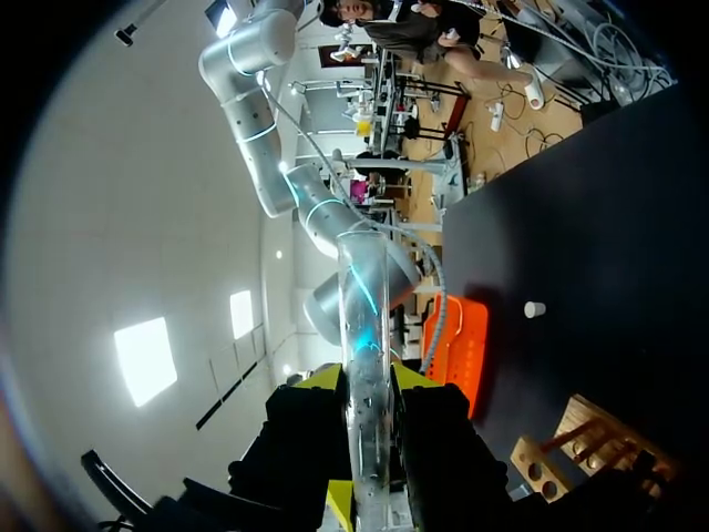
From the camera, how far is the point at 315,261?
17.173 ft

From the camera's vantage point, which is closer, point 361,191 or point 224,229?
point 224,229

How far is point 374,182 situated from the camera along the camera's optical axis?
433.5 cm

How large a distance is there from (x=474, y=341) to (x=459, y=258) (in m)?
0.23

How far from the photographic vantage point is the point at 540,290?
10.41 inches

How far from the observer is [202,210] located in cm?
198.3

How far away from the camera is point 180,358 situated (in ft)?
5.11

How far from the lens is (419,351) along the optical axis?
3.59m

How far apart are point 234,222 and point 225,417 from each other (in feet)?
8.23

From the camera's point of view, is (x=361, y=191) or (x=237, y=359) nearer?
(x=237, y=359)

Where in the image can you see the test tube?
(366,334)

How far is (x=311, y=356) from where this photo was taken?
5.30 meters

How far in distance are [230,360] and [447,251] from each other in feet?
9.59

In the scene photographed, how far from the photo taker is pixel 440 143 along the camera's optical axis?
8.119 ft

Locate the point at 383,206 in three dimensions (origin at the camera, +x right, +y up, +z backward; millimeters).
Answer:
(382, 1517, -4882)

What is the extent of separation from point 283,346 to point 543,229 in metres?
4.75

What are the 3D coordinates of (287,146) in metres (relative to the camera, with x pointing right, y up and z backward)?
(-1.727, 2.875, -4.397)

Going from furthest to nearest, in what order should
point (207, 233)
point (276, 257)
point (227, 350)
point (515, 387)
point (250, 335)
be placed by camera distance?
point (276, 257), point (250, 335), point (227, 350), point (207, 233), point (515, 387)
